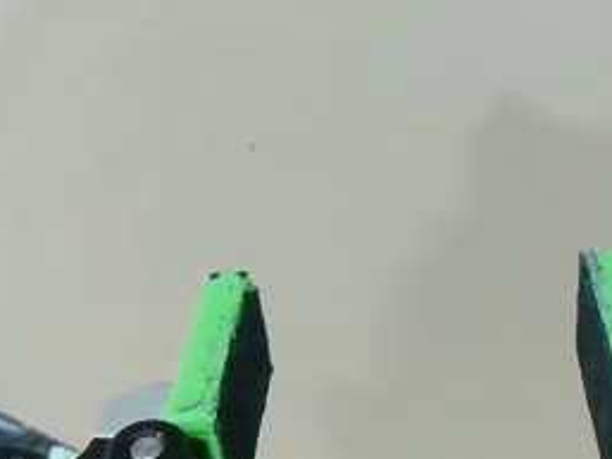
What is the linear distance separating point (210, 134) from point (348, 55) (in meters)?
0.067

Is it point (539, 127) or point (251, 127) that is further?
point (251, 127)

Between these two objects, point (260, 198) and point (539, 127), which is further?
point (260, 198)

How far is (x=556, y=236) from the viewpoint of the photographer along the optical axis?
0.308 metres

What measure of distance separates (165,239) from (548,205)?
160mm

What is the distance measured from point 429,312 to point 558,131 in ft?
0.289

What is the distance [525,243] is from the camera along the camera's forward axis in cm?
31.2

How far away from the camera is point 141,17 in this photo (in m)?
0.337

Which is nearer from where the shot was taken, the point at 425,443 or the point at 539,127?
the point at 539,127

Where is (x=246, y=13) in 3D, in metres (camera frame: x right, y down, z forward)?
(-0.023, -0.082, 0.321)

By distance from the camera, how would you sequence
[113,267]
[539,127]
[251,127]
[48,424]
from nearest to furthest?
[539,127]
[251,127]
[113,267]
[48,424]

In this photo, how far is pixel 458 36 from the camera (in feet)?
0.972

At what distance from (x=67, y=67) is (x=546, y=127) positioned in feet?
0.656

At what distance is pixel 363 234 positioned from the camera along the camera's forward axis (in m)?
0.333

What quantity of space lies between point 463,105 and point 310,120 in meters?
0.059

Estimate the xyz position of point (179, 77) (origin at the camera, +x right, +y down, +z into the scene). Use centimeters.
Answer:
(-5.1, -6.0, 33.9)

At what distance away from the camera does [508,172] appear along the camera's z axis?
30.6 centimetres

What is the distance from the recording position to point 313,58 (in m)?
0.317

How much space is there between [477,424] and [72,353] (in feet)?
0.633

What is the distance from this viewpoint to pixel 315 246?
13.47 inches

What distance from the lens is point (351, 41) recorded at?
0.310 metres

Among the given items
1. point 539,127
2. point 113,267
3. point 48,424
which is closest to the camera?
point 539,127

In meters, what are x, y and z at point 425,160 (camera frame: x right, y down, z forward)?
(0.044, -0.025, 0.315)
